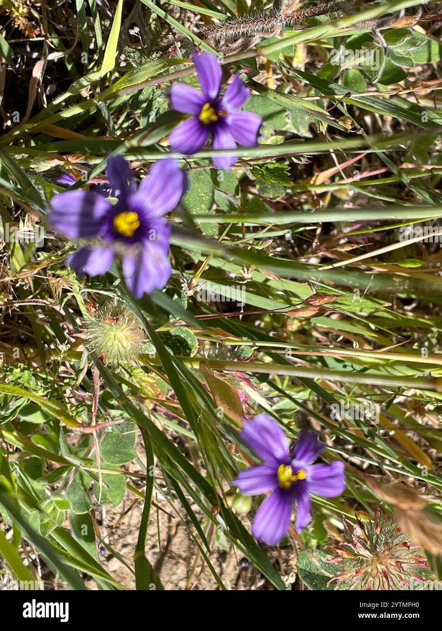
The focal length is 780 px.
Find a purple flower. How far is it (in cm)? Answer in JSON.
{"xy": [124, 224], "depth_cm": 13.3}
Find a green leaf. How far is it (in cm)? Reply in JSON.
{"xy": [200, 196], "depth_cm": 17.2}
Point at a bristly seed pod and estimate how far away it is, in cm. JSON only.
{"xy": [376, 556], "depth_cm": 15.1}
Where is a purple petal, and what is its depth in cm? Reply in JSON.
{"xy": [79, 213], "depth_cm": 12.6}
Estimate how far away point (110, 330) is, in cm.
15.3
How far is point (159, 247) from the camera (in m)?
0.13
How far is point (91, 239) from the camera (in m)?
0.13
